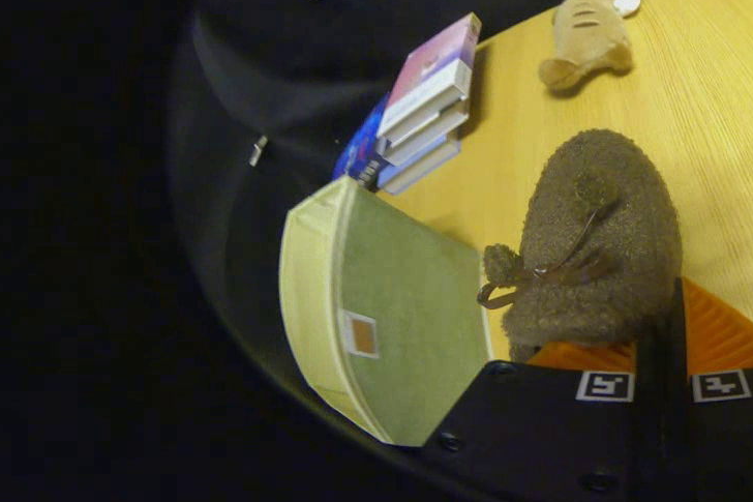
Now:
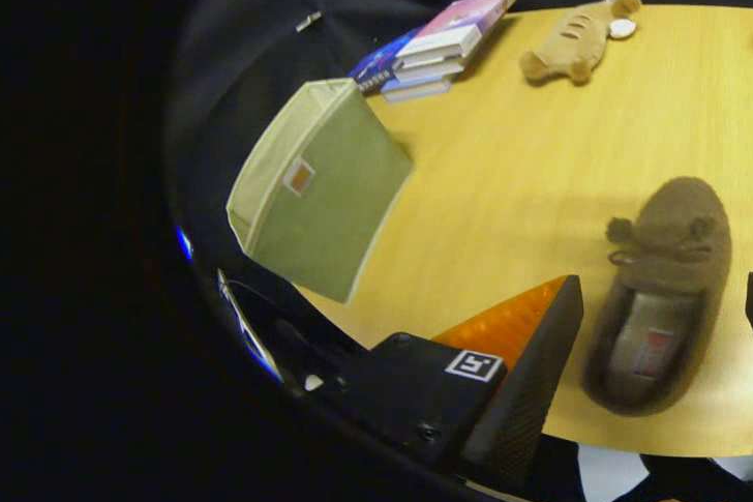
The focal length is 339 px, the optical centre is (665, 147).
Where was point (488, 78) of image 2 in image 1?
[502, 116]
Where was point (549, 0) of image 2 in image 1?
[519, 12]
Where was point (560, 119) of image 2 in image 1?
[631, 113]
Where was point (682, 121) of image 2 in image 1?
out of view
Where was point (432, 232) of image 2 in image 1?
hidden
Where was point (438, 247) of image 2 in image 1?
hidden
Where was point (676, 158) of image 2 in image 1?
out of view
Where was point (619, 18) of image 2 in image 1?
out of view
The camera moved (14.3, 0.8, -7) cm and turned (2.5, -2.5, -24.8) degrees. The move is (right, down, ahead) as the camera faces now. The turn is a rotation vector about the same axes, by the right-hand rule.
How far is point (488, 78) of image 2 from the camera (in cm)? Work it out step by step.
Same point in image 1: (502, 116)
Lens distortion: too large to triangulate
Estimated depth ~ 53.1 cm
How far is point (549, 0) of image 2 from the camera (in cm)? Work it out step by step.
Same point in image 1: (519, 12)
Lens distortion: too large to triangulate
Estimated depth ~ 72.0 cm
